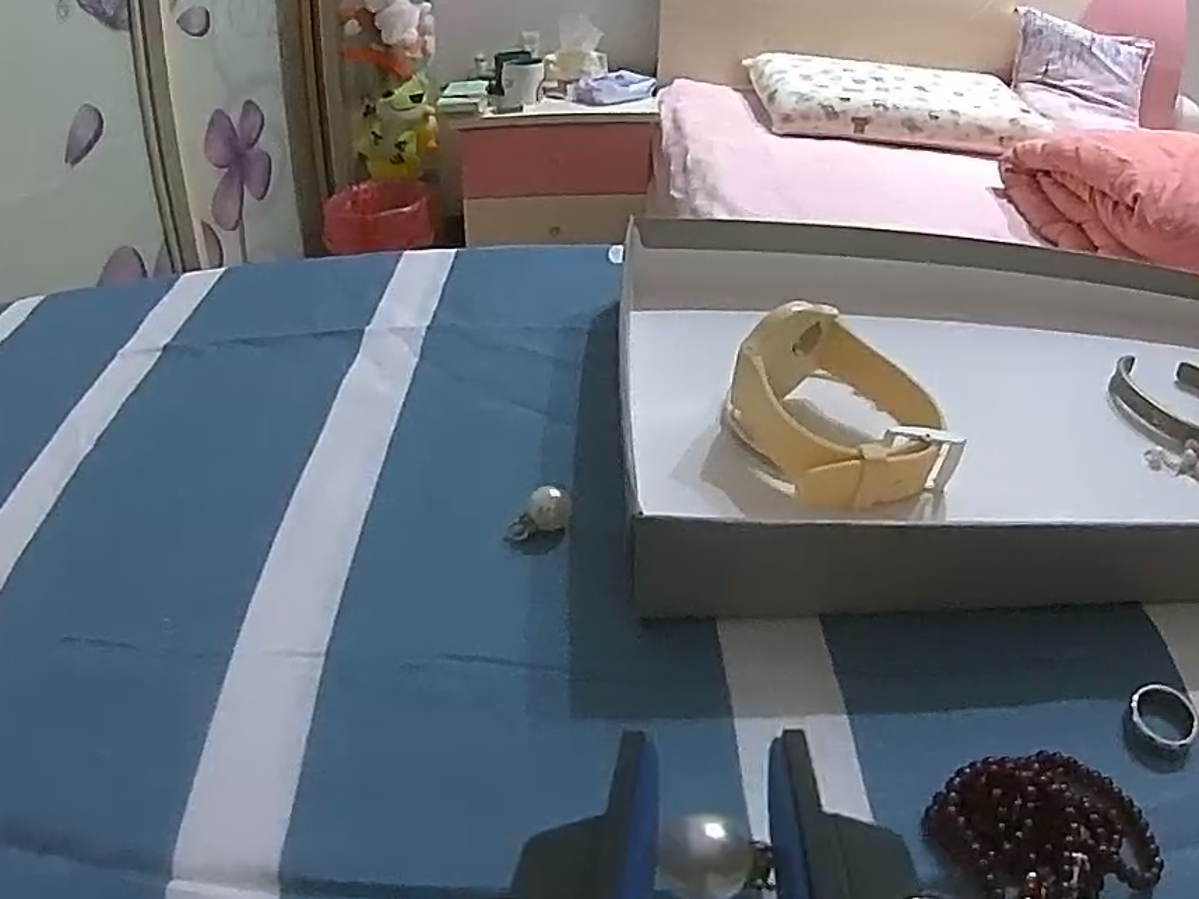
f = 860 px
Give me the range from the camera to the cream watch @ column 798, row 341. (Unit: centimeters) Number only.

28.3

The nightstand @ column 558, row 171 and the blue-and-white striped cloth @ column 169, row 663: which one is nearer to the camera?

blue-and-white striped cloth

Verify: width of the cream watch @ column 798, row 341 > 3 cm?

yep

